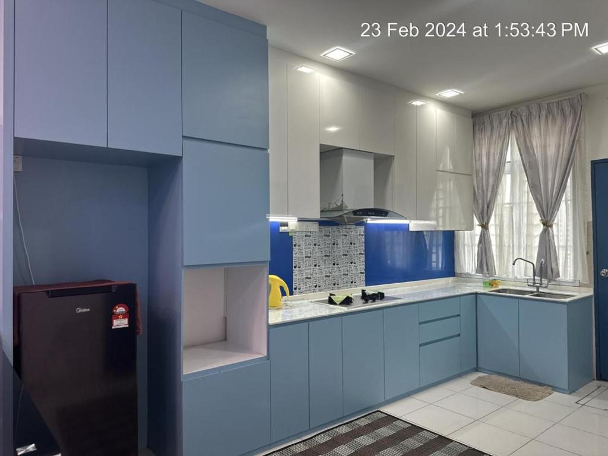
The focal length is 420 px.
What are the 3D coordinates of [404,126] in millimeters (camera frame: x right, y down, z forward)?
(968, -980, 4082)

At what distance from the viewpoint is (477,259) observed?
4898 millimetres

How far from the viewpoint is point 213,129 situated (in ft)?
8.26

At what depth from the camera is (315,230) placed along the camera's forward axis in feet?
12.4

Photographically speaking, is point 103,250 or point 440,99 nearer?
point 103,250

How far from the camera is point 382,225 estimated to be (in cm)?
436

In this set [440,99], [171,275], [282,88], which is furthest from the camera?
[440,99]

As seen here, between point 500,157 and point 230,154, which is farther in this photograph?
point 500,157

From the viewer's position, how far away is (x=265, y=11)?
264cm

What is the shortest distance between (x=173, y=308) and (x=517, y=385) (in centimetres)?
320

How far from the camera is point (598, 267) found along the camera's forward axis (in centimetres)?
407

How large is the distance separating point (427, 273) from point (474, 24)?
2762 mm

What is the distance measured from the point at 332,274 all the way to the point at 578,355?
234cm

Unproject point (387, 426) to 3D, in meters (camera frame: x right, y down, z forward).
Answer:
(0.61, 1.44, 3.10)

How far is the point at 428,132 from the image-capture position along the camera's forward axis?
4320 mm

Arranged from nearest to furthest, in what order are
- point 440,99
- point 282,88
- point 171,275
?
point 171,275 < point 282,88 < point 440,99

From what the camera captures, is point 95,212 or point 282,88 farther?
point 282,88

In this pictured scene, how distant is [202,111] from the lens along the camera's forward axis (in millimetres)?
2475

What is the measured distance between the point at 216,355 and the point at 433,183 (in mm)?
2806

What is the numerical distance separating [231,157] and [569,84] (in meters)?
3.42

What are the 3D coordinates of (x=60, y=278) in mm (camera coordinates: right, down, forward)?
(-1392, 287, 2430)

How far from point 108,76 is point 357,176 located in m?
2.09

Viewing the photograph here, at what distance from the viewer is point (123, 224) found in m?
2.69
